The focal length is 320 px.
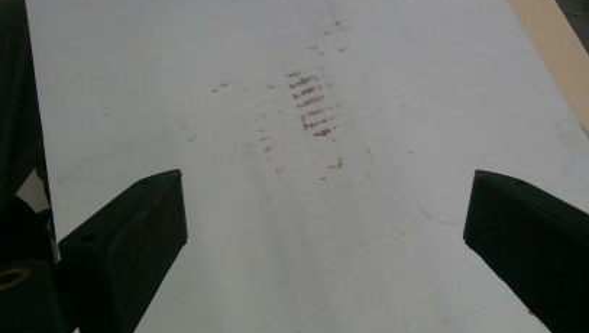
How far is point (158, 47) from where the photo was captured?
0.31m

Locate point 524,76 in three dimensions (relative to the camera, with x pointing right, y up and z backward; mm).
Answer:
(250, 98, -338)

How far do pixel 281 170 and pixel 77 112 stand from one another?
0.19 meters

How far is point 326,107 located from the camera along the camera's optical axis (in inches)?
12.00

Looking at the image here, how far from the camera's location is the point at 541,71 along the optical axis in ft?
1.12

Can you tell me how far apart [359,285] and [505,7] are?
13.97 inches

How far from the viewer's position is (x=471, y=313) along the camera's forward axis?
0.878 ft

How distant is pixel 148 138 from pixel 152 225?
0.23 m

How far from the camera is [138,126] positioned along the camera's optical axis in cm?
28.3

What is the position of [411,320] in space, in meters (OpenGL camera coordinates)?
(0.098, -0.129, -0.262)

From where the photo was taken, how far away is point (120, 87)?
0.29m

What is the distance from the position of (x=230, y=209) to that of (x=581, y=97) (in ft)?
1.33

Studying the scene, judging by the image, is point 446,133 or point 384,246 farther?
point 446,133

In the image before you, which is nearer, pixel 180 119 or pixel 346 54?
pixel 180 119

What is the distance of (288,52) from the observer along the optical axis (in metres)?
0.32

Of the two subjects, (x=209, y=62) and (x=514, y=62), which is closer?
(x=209, y=62)

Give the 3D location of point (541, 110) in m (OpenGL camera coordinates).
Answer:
(0.261, 0.059, -0.328)

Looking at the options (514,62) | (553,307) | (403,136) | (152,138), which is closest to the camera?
(553,307)

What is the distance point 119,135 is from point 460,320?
1.107 ft

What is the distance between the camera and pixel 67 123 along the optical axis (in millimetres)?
279

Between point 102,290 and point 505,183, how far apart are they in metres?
0.10

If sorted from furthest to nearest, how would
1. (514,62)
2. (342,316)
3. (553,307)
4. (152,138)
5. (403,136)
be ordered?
1. (514,62)
2. (403,136)
3. (152,138)
4. (342,316)
5. (553,307)

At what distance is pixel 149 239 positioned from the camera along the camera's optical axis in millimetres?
74
